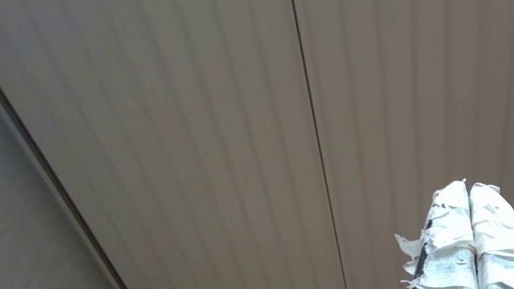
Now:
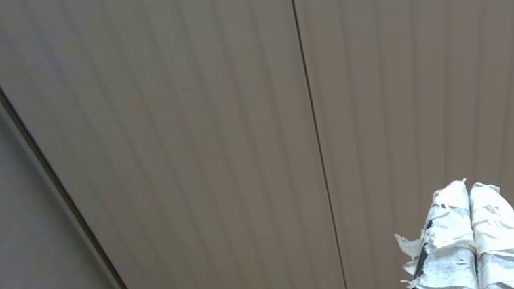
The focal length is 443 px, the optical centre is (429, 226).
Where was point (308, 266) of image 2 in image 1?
[307, 265]
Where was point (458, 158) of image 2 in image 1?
[458, 157]
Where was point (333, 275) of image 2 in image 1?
[333, 274]
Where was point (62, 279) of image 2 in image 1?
[61, 278]
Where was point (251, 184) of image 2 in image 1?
[251, 183]
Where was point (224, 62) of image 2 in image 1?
[223, 61]
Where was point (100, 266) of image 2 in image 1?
[99, 265]
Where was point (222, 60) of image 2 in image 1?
[222, 58]
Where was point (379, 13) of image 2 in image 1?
[379, 12]
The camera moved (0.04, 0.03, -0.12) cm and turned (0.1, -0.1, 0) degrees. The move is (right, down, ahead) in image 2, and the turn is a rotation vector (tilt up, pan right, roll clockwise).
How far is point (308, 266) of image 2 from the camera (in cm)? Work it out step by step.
Same point in image 1: (307, 265)
Lens distortion: small
Corrected for the turn = (307, 265) rotated by (-0.1, 0.1, 0) degrees = (308, 266)
Parallax in x = 308 − 308 = 0 px, too small to triangulate
Depth ≈ 84.2 cm
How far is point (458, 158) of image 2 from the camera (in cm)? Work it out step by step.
Same point in image 1: (458, 157)
Lens distortion: small
Corrected for the turn = (458, 157) rotated by (-0.1, 0.1, 0) degrees = (459, 158)
Parallax in x = 459 − 458 = 1 px, too small to triangulate
Depth ≈ 71.3 cm
